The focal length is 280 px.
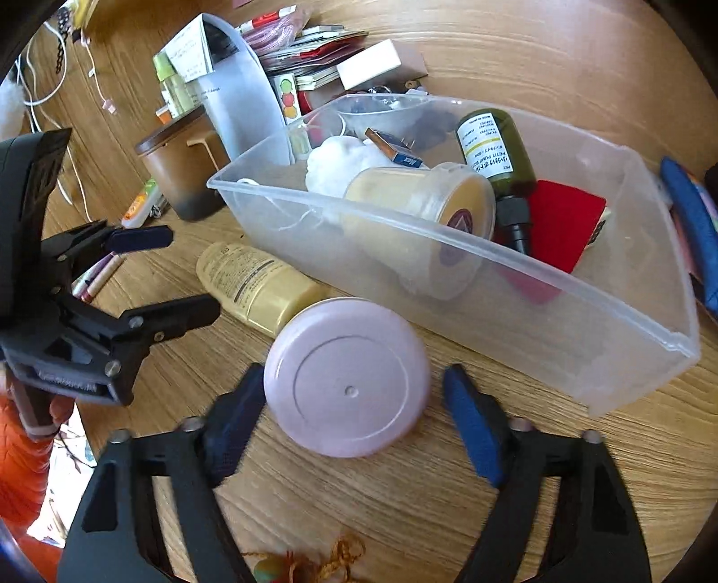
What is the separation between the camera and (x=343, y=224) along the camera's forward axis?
10.7 centimetres

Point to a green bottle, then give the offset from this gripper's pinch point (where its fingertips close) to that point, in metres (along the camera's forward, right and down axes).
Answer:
[493,148], offset (-0.008, 0.075, -0.118)

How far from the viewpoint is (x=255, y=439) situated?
0.13 metres

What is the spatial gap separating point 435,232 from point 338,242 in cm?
5.4

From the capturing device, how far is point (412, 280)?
11.4 cm

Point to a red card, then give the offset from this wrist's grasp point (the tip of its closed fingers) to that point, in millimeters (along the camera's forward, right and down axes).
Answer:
[560, 219], offset (-9, 115, -81)

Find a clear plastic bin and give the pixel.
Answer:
(539,314)

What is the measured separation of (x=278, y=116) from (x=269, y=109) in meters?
0.01

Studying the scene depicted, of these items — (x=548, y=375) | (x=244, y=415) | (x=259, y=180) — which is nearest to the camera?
(x=244, y=415)

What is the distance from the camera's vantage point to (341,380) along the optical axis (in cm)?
8.6

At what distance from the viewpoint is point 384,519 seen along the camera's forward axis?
0.306ft

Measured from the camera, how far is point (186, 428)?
0.07 metres

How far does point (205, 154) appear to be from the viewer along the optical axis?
0.22 metres

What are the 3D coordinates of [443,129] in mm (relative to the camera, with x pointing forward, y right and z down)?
(188, 73, -138)

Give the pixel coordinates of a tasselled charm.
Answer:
(305, 560)

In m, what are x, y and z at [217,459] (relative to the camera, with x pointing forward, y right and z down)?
(0.062, -0.039, 0.046)

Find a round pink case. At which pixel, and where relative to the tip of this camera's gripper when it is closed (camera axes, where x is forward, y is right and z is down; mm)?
(345, 376), offset (-43, -4, -11)

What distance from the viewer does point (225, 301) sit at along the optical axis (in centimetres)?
16.0

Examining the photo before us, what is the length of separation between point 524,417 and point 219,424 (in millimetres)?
129

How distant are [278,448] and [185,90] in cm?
41.0

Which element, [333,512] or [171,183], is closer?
[333,512]

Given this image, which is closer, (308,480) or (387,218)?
(387,218)
